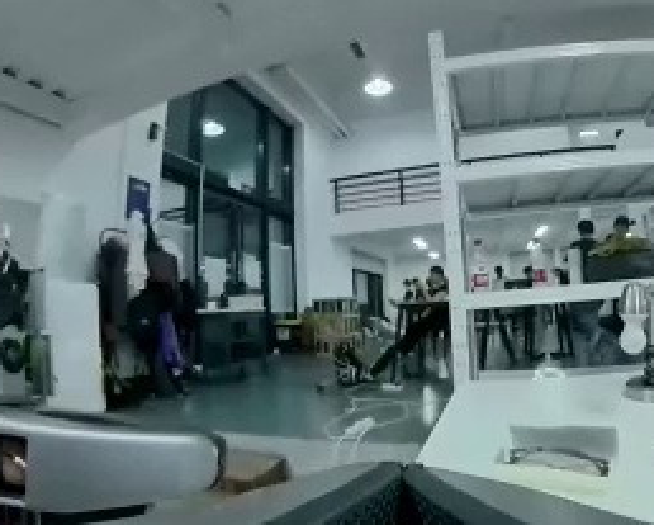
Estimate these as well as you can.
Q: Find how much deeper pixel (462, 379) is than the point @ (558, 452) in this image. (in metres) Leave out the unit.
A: 0.68
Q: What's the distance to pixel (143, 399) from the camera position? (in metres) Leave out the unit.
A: 3.16
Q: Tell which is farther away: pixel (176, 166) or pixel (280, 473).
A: pixel (176, 166)
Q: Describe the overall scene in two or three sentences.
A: This is an indoor room with white walls, tall dark-framed windows and a railed balcony on an upper level. Several people are gathered around tables in the background, and dark clothing and bags hang on the left. In the foreground on the right, a white rack stands beside a white surface with a pair of glasses on it.
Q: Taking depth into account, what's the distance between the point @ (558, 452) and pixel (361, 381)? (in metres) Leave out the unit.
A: 2.95
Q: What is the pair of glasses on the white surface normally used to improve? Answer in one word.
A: Vision
